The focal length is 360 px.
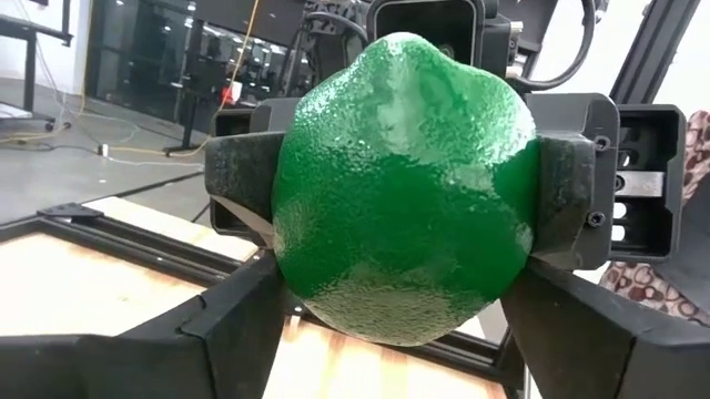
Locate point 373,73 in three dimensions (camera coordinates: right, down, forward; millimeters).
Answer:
(3, -27, 74)

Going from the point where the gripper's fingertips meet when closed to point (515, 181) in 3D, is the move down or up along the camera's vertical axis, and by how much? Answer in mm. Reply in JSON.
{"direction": "up", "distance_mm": 24}

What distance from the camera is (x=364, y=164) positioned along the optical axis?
0.234ft

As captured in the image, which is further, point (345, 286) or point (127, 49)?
point (127, 49)

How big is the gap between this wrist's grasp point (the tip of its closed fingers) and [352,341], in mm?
434

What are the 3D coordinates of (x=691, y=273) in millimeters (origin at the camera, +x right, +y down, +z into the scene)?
(1820, 384, 1944)

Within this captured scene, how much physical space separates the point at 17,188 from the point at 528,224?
3.311 metres

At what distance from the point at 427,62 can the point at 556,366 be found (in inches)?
2.74

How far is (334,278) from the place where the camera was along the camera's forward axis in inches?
3.16

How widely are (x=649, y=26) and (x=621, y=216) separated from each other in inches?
15.15

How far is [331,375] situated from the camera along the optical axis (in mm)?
431

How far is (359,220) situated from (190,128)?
15.531ft

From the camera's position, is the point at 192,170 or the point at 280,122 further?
the point at 192,170

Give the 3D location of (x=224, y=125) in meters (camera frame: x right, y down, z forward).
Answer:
(-0.063, -0.036, 0.168)

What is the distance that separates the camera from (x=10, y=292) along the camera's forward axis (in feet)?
1.344

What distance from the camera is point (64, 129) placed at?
12.425 feet

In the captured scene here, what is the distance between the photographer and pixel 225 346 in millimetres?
67

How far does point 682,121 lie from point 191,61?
4.703 metres

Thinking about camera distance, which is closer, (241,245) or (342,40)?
(342,40)

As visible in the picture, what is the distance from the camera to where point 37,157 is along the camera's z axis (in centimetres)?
298.3

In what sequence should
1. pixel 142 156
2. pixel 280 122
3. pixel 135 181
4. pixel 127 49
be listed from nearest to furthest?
1. pixel 280 122
2. pixel 135 181
3. pixel 142 156
4. pixel 127 49

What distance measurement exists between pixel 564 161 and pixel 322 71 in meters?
0.417

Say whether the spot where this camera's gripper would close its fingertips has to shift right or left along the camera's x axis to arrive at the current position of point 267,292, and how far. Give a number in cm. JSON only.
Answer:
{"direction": "left", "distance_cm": 3.2}

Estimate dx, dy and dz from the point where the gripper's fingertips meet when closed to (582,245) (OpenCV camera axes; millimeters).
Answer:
(68, -4, 15)

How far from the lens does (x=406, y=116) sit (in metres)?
0.070

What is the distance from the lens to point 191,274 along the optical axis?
1.736 ft

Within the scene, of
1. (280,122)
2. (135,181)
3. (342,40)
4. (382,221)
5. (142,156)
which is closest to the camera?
(382,221)
